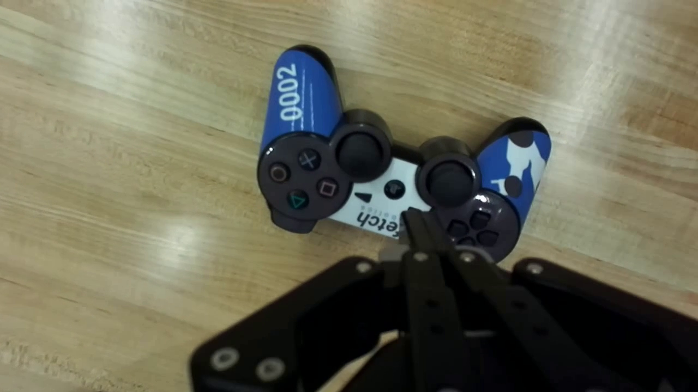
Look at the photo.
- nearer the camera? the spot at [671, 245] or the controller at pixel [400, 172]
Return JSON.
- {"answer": "controller at pixel [400, 172]"}
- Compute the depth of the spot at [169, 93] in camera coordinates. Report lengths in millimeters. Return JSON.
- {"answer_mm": 235}
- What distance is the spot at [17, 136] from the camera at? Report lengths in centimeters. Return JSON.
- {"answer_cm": 24.6}
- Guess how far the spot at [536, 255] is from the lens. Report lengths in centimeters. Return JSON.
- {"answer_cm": 25.4}
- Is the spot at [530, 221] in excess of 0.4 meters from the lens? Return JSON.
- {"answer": false}
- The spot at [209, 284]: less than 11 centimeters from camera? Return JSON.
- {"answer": false}
